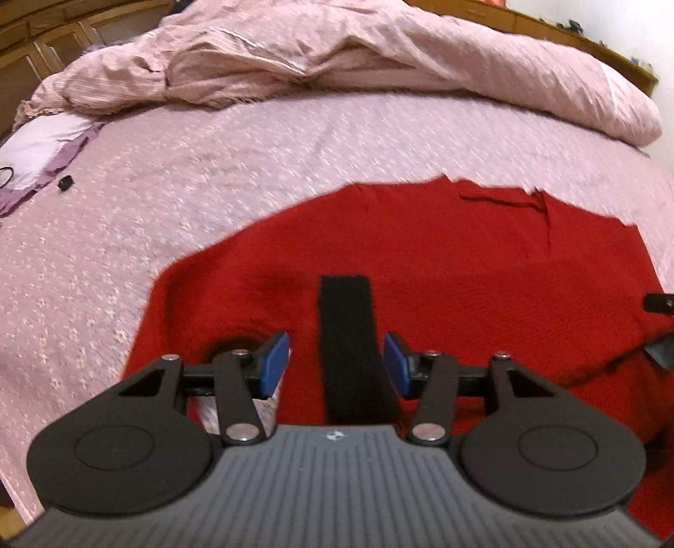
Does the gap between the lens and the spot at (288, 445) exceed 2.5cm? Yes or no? yes
